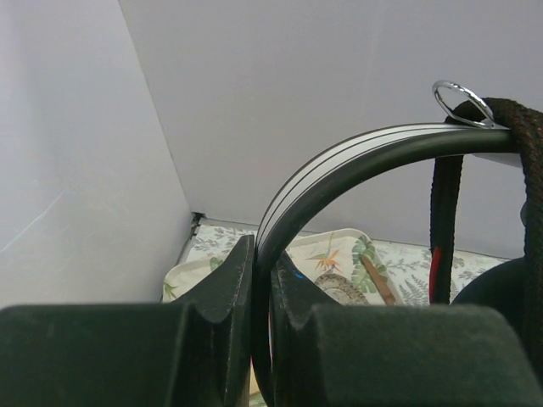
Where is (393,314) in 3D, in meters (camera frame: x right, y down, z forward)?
(0.013, 0.011, 0.033)

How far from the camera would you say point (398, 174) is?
0.627 meters

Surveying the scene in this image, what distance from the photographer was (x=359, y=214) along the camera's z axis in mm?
722

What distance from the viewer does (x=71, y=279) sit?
0.457 meters

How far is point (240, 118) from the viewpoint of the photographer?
2.013 feet

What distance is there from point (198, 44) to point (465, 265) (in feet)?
2.176

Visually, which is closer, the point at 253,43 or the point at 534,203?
the point at 534,203

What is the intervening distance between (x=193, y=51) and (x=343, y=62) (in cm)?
24.0

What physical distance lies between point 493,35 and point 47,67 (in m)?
0.565

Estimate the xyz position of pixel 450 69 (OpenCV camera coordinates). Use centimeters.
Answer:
(26.8, -19.9, 47.6)

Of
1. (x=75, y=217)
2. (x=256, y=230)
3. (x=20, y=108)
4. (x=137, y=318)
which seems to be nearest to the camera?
(x=137, y=318)

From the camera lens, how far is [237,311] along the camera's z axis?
0.250ft

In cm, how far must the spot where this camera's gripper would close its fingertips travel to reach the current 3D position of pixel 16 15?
39.0

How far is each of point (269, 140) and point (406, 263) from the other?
38.4 centimetres

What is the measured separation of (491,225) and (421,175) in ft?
0.627

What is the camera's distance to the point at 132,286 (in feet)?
1.993

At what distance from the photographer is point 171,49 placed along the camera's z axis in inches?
21.40

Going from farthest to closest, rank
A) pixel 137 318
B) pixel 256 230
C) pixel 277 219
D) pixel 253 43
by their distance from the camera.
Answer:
pixel 256 230 → pixel 253 43 → pixel 277 219 → pixel 137 318

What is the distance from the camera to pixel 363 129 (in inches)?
22.62

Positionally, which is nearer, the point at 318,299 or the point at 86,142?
the point at 318,299

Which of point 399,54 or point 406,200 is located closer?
point 399,54

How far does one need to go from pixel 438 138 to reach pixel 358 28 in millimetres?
440

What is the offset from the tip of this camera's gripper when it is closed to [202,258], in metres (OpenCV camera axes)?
(-0.137, 0.097, 0.590)

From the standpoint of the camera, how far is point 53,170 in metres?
0.410

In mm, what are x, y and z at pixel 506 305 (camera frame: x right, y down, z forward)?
(115, 47, 156)

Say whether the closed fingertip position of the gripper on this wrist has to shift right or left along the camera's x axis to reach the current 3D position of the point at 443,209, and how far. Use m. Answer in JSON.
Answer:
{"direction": "right", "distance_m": 0.079}

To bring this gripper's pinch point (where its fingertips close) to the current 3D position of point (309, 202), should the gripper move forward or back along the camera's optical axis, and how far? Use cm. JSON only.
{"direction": "back", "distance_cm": 4.1}
